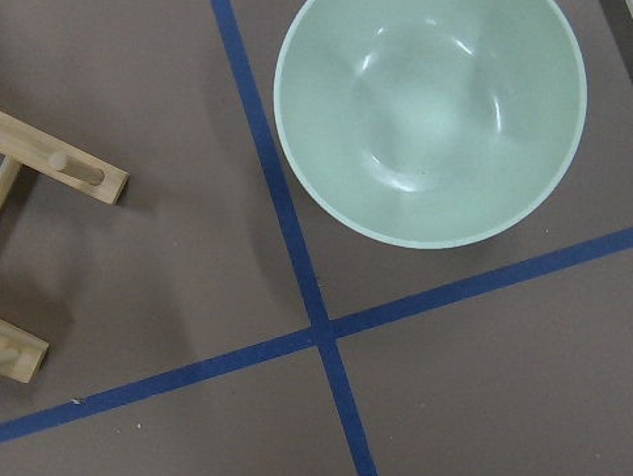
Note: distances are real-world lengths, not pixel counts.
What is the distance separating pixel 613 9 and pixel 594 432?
8.54 inches

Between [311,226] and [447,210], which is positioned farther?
[311,226]

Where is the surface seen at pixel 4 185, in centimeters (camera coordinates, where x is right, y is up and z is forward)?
(-16.6, 2.8, 32.1)

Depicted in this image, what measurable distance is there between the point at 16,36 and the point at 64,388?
7.65 inches

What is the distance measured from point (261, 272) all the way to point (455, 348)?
10.8cm

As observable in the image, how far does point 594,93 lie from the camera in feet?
1.031

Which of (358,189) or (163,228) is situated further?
(163,228)

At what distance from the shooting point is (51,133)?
0.329 m

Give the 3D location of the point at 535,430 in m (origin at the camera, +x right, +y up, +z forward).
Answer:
(0.112, -0.099, 0.313)

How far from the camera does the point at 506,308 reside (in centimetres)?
31.5

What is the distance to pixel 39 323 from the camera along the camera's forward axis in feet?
1.070

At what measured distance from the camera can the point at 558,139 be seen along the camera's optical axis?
10.44 inches

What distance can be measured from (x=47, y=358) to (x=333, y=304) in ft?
0.513

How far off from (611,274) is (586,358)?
45 mm

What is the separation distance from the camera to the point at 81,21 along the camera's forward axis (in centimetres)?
33.1

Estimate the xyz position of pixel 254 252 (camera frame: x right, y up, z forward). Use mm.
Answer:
(-33, -8, 322)

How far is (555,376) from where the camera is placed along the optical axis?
313 mm

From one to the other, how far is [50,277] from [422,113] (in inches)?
8.47

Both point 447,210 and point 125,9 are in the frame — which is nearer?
point 447,210

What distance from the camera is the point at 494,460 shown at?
313 mm

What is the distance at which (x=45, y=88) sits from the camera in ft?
1.084
